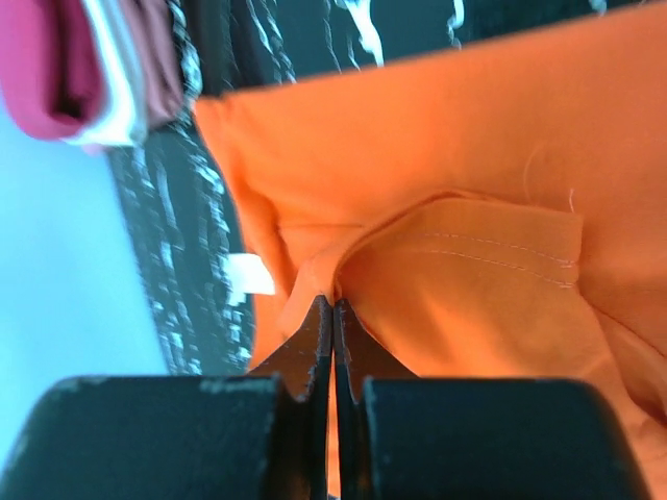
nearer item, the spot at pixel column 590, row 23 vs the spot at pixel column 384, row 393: The spot at pixel column 384, row 393
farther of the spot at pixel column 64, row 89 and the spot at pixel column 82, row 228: The spot at pixel column 82, row 228
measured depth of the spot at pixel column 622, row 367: 11.8 cm
